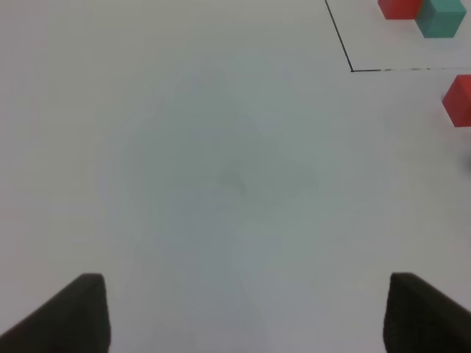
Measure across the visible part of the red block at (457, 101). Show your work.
True size ~ 4.8 cm
Edge pixels: (457, 76), (457, 126)
Size in the image = 126 - 76 = 50 px
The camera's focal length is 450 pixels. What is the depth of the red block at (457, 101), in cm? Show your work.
Depth = focal length * true size / size in the image = 450 * 4.8 / 50 = 43.2 cm
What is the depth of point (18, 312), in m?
0.323
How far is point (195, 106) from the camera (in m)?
0.448
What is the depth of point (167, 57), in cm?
48.9
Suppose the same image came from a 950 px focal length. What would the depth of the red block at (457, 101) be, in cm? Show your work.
Depth = focal length * true size / size in the image = 950 * 4.8 / 50 = 91.2 cm
